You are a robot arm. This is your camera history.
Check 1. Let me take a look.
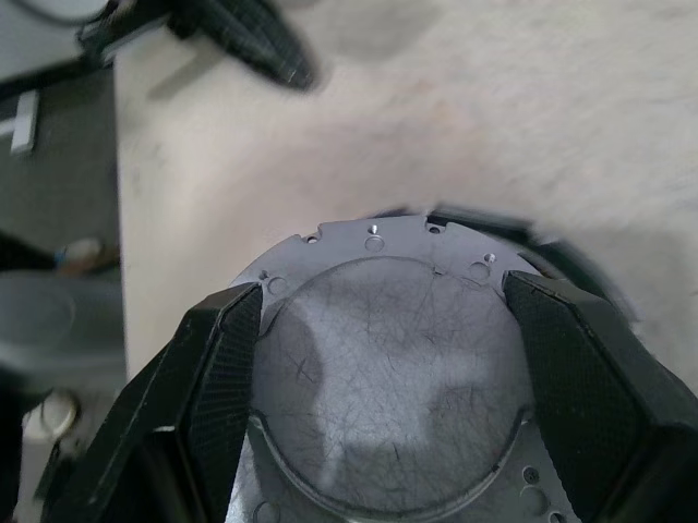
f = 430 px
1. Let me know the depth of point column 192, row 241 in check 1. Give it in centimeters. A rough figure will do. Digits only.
19
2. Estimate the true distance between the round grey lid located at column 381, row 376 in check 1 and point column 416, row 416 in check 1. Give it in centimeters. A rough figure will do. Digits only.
1
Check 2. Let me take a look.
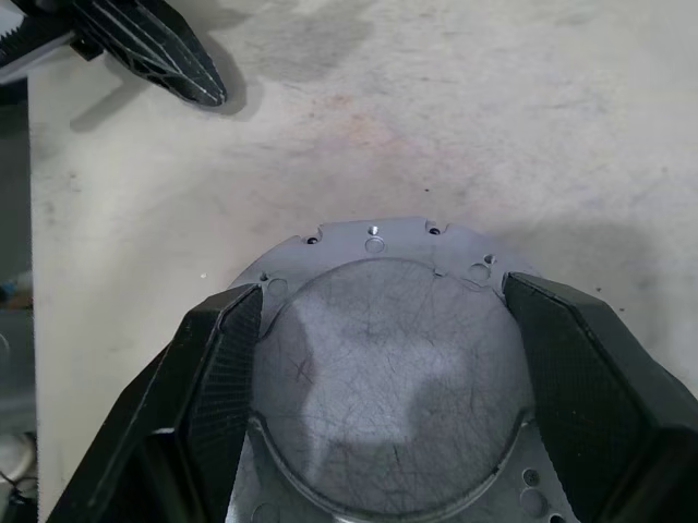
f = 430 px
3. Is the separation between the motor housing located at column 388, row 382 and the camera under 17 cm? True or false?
true
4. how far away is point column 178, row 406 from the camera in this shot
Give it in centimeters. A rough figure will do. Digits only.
6
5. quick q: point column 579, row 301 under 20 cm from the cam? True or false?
true
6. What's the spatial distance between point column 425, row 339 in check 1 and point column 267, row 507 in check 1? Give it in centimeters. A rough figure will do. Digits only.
5
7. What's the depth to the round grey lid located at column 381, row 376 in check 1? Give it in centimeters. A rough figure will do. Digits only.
9
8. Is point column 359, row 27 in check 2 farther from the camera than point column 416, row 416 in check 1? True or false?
true
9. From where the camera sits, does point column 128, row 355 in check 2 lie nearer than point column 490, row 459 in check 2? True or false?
false
